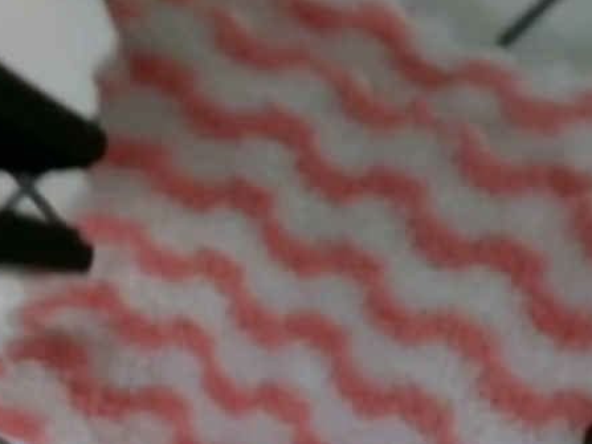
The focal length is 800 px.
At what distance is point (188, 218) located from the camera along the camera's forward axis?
0.492ft

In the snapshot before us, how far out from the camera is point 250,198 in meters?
0.147

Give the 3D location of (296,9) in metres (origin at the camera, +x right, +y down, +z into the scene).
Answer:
(0.000, -0.039, 0.151)

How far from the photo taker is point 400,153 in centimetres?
14.2

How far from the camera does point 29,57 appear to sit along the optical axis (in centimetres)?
17.6

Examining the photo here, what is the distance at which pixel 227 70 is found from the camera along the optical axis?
0.498 ft

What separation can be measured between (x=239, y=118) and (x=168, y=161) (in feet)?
0.051

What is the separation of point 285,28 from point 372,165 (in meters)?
0.031

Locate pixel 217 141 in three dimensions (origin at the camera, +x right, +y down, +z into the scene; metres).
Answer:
(-0.014, -0.015, 0.150)

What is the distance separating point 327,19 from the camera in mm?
150

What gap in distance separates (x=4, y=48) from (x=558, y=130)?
0.116m

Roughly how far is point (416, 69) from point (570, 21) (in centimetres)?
3.1

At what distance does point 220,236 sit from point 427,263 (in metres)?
0.038

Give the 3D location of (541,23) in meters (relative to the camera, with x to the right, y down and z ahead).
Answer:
(0.046, -0.037, 0.154)

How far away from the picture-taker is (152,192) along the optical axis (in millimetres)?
152

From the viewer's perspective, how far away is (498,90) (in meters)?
0.143

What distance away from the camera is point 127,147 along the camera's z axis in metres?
0.155

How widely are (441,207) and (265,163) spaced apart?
0.033m
